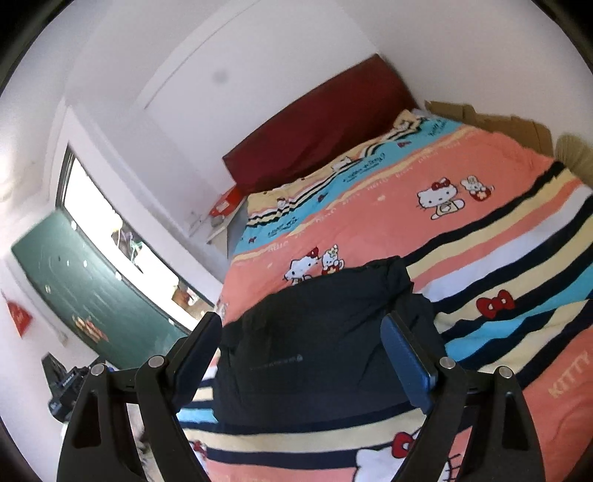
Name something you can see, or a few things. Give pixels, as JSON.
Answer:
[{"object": "folded dark garment", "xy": [315, 341]}, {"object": "striped bed", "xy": [500, 237]}]

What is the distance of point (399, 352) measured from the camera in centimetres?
8.5

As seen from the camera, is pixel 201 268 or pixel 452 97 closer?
pixel 452 97

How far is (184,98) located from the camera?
4.552 feet

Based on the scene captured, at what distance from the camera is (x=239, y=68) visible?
1264mm

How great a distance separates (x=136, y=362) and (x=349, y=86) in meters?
2.787

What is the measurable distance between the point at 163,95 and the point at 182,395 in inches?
87.36

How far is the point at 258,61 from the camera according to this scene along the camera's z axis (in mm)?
1229

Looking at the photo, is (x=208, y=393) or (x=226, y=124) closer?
(x=208, y=393)

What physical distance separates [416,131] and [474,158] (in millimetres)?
540

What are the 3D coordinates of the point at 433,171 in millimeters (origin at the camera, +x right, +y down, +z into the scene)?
(492, -306, 718)

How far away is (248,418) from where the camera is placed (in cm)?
37.6

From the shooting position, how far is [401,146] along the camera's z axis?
997 millimetres

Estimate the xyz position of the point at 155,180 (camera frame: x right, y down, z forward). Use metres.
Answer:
(-1.063, -0.525, 1.348)

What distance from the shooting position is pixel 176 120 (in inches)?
58.83

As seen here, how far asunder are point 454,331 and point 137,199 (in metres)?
1.680

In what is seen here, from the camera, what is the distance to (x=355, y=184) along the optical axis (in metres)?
1.053
